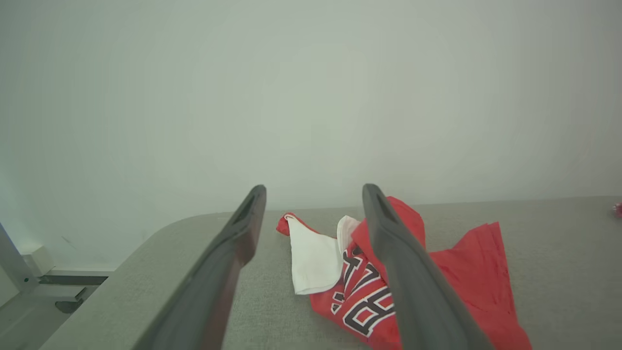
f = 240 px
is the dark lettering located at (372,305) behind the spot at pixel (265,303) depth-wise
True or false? false
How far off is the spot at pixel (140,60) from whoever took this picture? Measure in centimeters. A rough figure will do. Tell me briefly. The estimated depth of the spot at pixel (140,60) from the camera is 52cm.
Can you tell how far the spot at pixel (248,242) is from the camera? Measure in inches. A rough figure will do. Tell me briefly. The distance between the lens and the spot at pixel (248,242) is 3in.
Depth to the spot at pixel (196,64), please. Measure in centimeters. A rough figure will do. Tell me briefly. The distance between the lens and the spot at pixel (196,64) is 53cm.
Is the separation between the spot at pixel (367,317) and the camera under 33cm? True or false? true
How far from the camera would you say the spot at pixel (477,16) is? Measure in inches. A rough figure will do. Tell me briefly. Seen from the camera, the spot at pixel (477,16) lies at a depth of 19in.
